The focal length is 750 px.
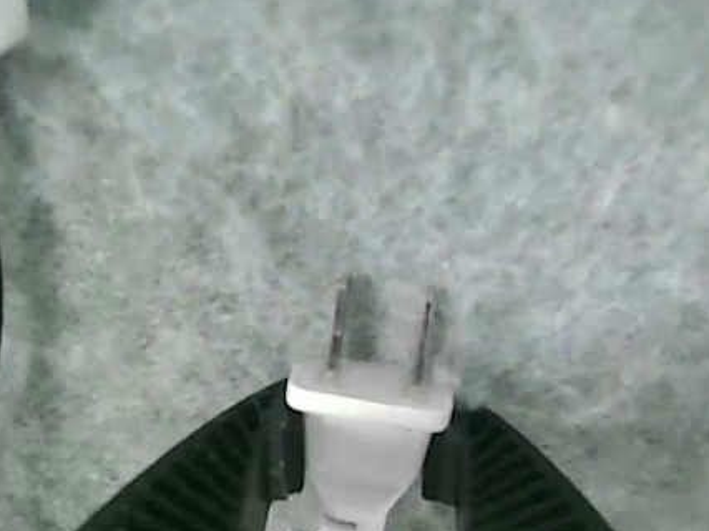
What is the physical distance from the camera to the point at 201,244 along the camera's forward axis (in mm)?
116

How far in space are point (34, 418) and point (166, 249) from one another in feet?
0.16

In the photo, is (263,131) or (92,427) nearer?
(263,131)

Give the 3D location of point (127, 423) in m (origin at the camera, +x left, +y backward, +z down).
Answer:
(0.041, -0.136, 0.029)

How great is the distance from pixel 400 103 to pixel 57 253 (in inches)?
2.37

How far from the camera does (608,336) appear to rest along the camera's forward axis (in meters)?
0.11

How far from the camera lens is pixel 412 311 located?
0.375ft

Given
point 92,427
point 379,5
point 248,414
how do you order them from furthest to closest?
point 92,427 > point 248,414 > point 379,5

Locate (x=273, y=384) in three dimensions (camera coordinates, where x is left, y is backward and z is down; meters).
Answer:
(0.014, -0.125, 0.020)

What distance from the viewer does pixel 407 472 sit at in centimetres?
11.6

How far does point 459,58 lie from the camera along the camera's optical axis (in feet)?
0.32

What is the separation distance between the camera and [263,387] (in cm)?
12.6

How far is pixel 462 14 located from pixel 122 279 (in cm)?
6.7

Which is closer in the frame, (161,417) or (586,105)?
(586,105)

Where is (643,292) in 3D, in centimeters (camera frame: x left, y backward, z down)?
(-4.1, -10.6, 0.4)

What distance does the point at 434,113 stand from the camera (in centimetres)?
10.0

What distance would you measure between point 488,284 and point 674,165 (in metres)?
0.03

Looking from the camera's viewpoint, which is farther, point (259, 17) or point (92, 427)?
point (92, 427)

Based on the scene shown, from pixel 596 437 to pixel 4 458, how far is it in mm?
109

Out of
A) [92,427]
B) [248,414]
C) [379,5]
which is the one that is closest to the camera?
[379,5]

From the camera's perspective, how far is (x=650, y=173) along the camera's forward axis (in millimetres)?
98

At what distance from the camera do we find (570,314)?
0.359ft
